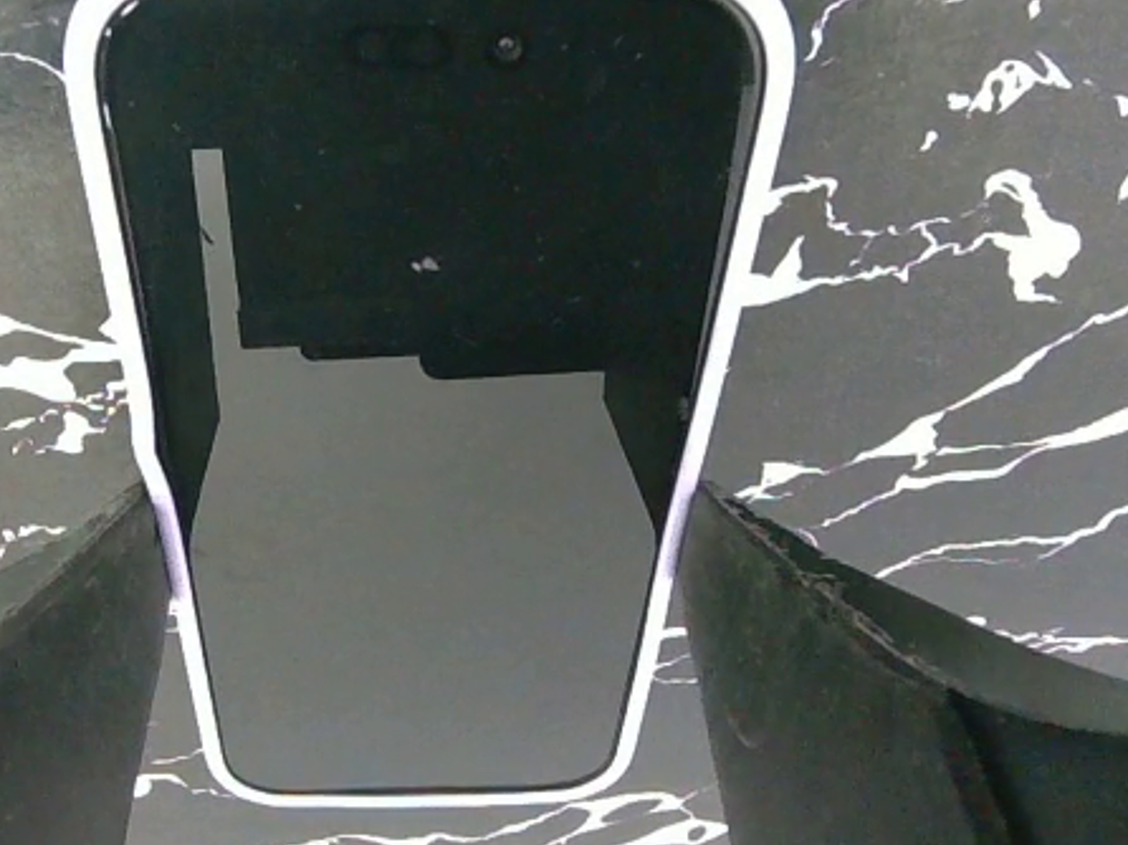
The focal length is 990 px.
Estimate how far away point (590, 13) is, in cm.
10.3
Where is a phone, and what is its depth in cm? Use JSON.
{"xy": [428, 178], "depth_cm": 11.3}
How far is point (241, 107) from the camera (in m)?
0.107
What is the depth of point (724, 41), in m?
0.106
